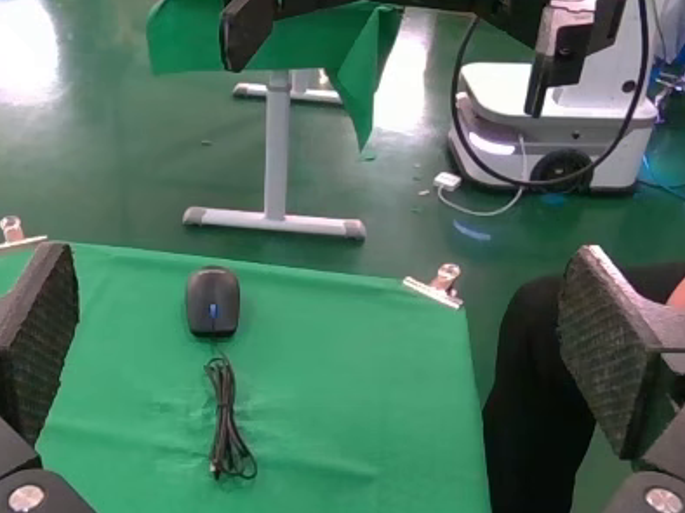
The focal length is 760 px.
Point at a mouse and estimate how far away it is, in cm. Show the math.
Pixel: (214, 299)
Endpoints: (212, 268), (212, 336)
Size in the image = 336 − 268 = 68 px
Actual size ≈ 7.9 cm
Distance = focal length × actual size / size in the image = 760 × 7.9 / 68 = 88.3 cm
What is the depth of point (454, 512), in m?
0.660
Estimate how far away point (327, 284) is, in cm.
92.2
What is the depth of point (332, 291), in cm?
90.9
